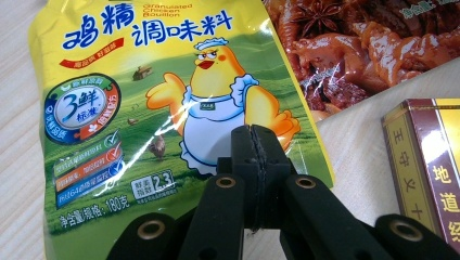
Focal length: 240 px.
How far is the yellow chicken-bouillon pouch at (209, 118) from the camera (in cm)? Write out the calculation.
True size ≈ 13.8 cm
Opposite edges: (41, 132), (308, 111)
Size in the image = √((308 − 41)² + (132 − 111)²) = 268 px
Distance = focal length × true size / size in the image = 240 × 13.8 / 268 = 12.4 cm
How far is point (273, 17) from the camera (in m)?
0.144
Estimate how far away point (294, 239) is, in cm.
6.9
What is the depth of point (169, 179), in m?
0.105
